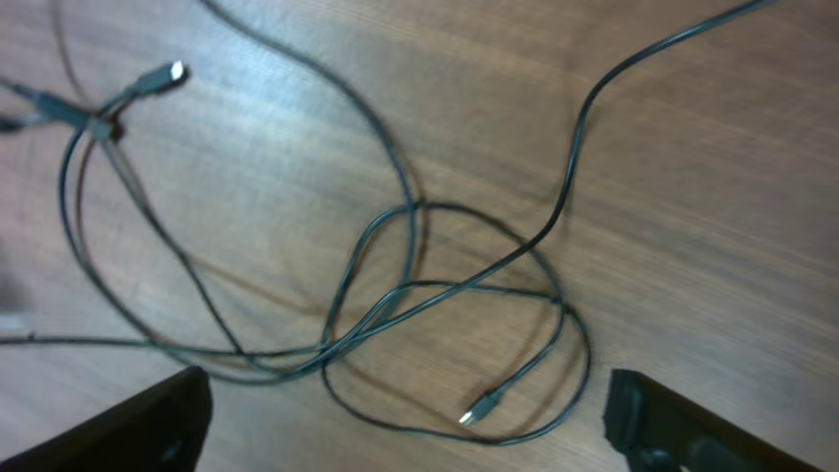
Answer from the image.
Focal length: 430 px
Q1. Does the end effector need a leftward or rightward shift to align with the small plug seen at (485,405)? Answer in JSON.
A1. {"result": "right"}

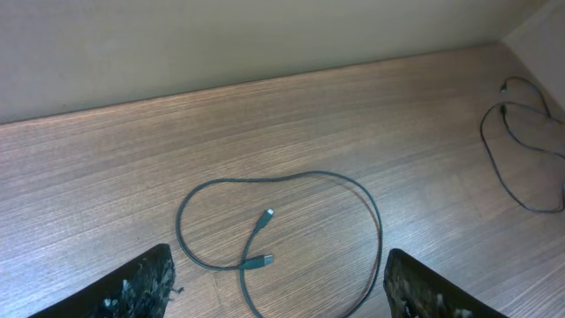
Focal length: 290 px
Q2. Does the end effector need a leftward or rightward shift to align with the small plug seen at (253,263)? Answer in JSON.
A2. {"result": "left"}

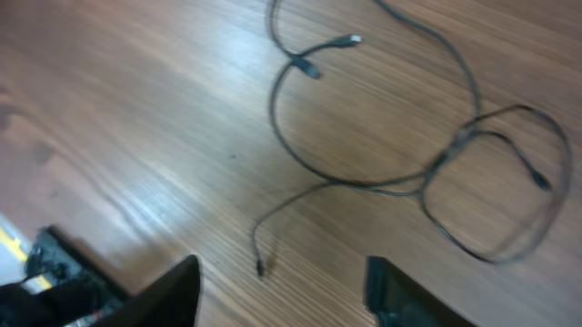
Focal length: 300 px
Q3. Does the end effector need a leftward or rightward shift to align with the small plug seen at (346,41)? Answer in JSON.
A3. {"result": "right"}

